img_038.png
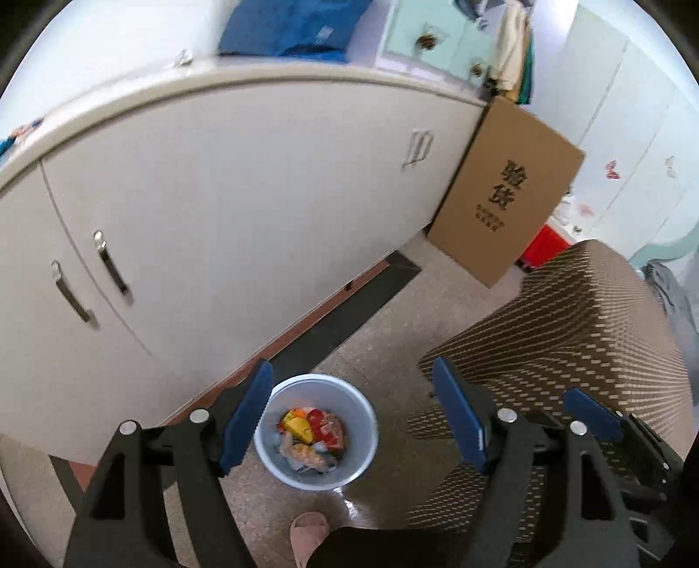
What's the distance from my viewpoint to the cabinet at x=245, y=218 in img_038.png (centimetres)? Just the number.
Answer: 38.6
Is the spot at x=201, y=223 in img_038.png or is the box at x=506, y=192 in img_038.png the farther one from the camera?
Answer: box at x=506, y=192 in img_038.png
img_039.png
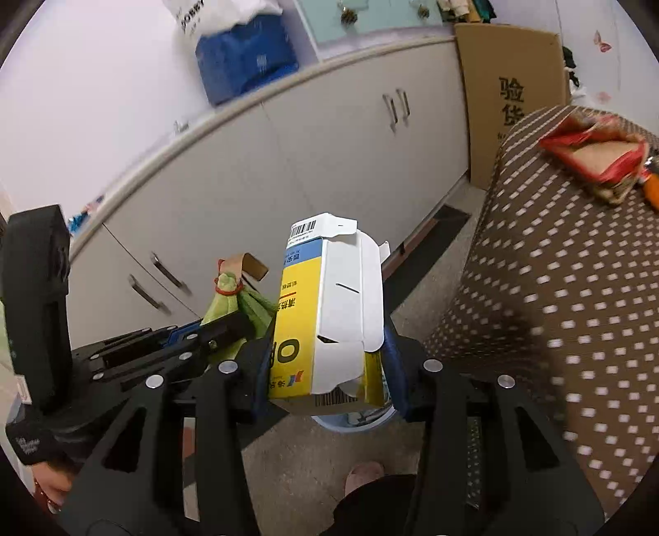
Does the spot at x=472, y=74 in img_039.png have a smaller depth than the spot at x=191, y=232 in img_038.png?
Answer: No.
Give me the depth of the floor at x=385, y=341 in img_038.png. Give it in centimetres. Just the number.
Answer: 93.9
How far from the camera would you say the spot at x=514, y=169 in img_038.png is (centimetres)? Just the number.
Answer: 87.9
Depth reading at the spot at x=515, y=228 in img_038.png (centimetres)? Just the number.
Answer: 101.9
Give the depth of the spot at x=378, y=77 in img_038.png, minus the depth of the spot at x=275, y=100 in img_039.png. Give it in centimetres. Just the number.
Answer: -7.2
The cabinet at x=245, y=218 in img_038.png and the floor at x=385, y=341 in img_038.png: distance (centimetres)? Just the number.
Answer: 68.6
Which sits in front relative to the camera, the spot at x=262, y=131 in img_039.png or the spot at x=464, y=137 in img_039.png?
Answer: spot at x=262, y=131 in img_039.png
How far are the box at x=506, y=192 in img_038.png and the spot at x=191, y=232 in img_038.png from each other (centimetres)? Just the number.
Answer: 114.8
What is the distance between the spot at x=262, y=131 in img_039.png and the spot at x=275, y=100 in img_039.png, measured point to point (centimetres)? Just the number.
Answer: 7.0
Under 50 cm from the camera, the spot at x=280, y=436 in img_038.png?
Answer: No.
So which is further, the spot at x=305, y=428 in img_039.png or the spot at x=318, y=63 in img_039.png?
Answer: spot at x=305, y=428 in img_039.png
